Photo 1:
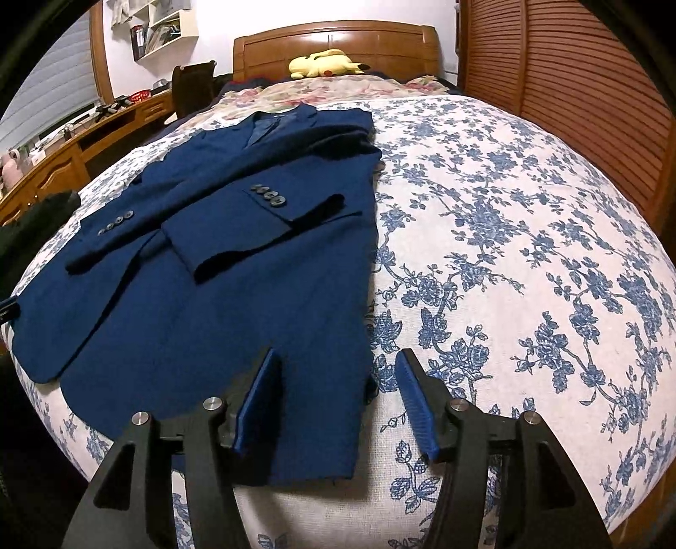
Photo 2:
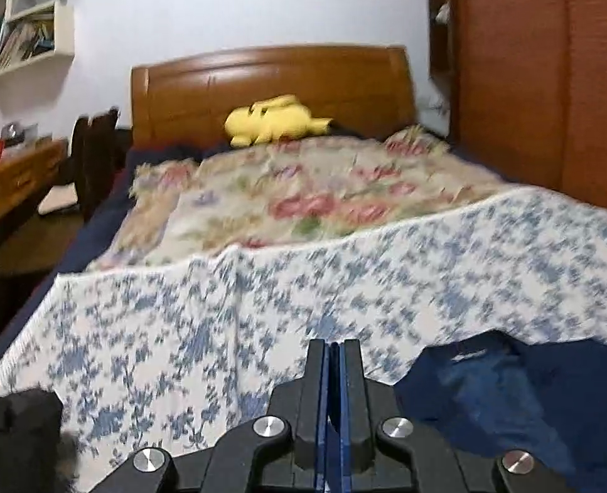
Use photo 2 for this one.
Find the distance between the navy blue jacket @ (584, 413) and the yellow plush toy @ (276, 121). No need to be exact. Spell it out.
one hundred fifty-three centimetres
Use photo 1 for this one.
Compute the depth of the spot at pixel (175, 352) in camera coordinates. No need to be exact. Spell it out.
twelve centimetres
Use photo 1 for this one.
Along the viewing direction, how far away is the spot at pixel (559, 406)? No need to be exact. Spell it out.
nine centimetres
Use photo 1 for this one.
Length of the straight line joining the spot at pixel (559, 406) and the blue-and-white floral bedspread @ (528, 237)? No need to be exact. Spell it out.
fifteen centimetres
